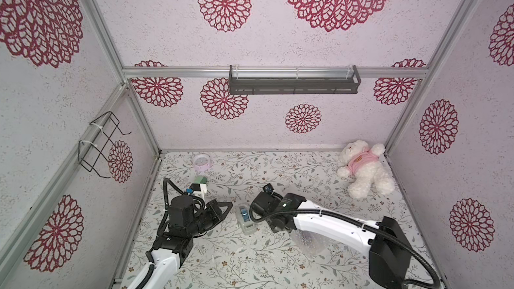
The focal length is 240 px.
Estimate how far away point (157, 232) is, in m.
0.646
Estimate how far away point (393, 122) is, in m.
1.157
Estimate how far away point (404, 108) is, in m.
1.086
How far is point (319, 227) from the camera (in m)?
0.550
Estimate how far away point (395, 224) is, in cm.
49.0
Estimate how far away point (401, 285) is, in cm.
47.2
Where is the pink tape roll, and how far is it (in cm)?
(203, 164), 115.1 cm
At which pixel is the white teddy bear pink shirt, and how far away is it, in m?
(361, 162), 1.070 m
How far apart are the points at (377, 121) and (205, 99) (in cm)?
80.3
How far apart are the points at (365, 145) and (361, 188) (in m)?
0.238
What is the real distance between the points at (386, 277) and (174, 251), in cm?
46.3
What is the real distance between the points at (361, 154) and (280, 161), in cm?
37.2
